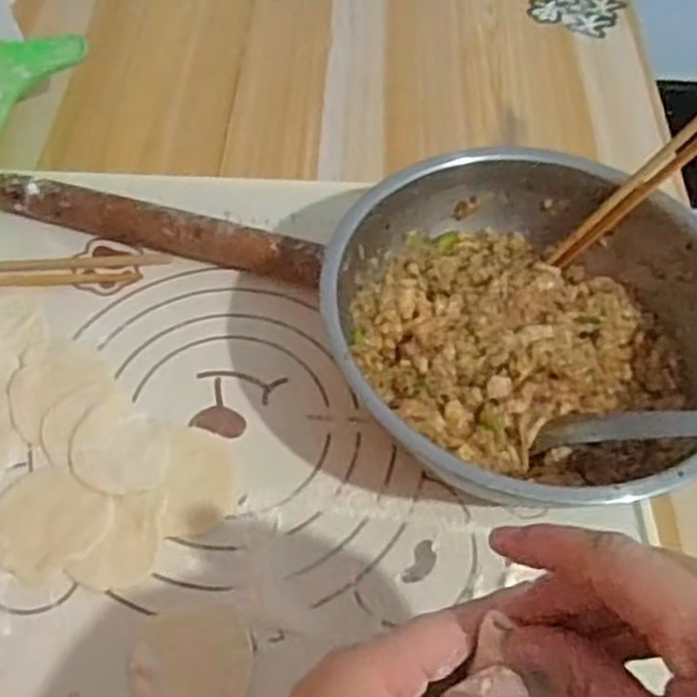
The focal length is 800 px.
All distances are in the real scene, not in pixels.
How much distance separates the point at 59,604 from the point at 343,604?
0.485 ft

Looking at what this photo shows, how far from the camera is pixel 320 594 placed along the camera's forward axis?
427 millimetres

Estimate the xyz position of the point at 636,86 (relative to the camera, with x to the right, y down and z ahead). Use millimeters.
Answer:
(238, -220, 680)

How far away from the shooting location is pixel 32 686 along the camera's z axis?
391 millimetres

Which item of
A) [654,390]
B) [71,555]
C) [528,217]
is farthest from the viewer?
[528,217]

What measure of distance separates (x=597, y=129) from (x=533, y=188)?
16.9 centimetres

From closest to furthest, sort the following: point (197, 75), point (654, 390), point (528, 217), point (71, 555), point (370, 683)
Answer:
point (370, 683) → point (71, 555) → point (654, 390) → point (528, 217) → point (197, 75)

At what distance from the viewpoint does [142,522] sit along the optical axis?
43.6cm

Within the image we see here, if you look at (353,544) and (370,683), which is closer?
(370,683)

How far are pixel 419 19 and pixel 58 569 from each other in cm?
55.2

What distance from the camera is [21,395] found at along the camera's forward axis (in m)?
0.47

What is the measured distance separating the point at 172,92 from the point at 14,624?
0.43 metres

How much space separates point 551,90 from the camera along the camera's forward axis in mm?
675

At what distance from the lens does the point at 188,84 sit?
0.65 meters

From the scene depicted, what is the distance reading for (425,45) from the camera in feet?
2.28

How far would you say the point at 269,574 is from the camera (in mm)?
430

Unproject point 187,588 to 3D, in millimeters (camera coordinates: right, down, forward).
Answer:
(-86, 126, 422)

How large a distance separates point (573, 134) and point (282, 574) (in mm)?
422

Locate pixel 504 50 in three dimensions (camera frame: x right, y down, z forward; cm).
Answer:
(13.5, -26.2, 70.0)

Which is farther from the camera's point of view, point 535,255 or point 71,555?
point 535,255

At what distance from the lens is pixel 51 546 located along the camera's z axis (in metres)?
0.43

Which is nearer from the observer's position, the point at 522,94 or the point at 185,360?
the point at 185,360

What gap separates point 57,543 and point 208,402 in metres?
0.12
